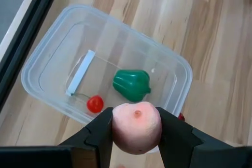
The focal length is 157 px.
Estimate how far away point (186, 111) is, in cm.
27.0
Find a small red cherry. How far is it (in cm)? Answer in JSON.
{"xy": [94, 103], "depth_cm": 23.1}
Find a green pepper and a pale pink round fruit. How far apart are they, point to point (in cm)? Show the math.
Green pepper: at (132, 84), depth ≈ 22.2 cm
Pale pink round fruit: at (136, 126), depth ≈ 8.4 cm
Offset across the image ≈ 2.7 cm
Depth offset = 22.2 - 8.4 = 13.8 cm
Total distance = sqrt(offset across the image^2 + depth offset^2) = sqrt(2.7^2 + 13.8^2) = 14.1 cm
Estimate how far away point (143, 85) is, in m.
0.22
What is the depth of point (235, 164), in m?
0.04
